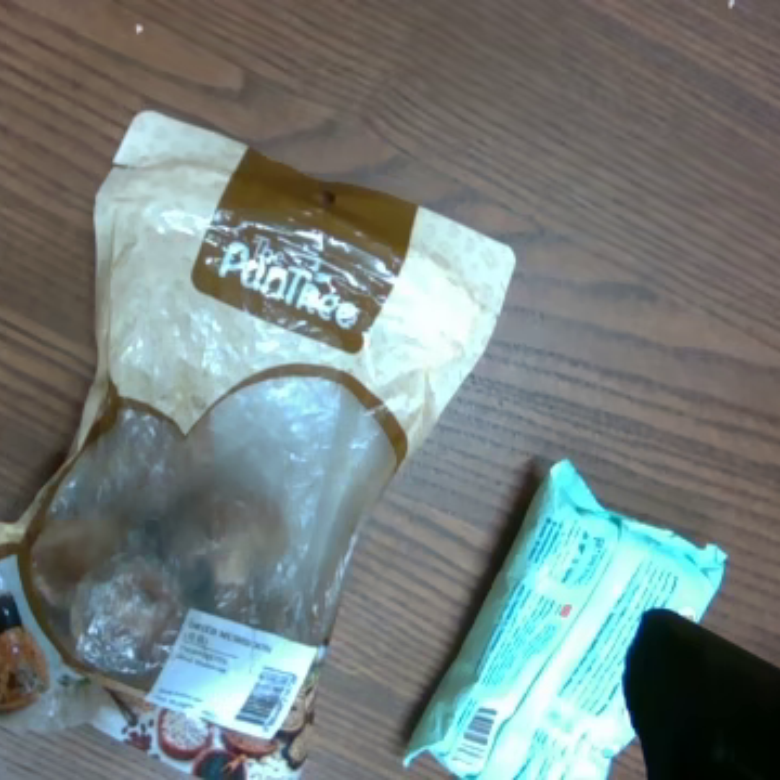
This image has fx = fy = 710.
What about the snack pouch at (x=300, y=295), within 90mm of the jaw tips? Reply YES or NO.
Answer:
NO
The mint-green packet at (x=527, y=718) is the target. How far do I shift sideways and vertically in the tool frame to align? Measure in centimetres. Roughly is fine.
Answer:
right: 9cm and down: 15cm
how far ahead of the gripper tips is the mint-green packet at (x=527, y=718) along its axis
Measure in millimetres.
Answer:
about 111mm
